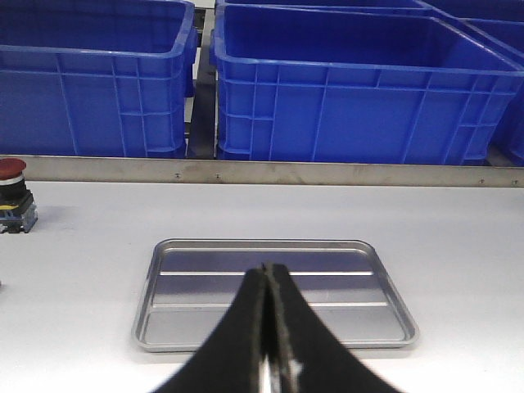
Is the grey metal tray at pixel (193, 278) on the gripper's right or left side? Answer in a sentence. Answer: For alignment with the grey metal tray, the direction of travel is left.
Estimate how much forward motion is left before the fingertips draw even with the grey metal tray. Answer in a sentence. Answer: Measured along the approach axis, the fingertips are short of the grey metal tray by 23.9 cm.
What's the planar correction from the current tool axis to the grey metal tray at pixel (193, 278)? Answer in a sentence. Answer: To line the gripper up with the grey metal tray at pixel (193, 278) in its own frame, it should move 6.9 cm left and 15.1 cm down.
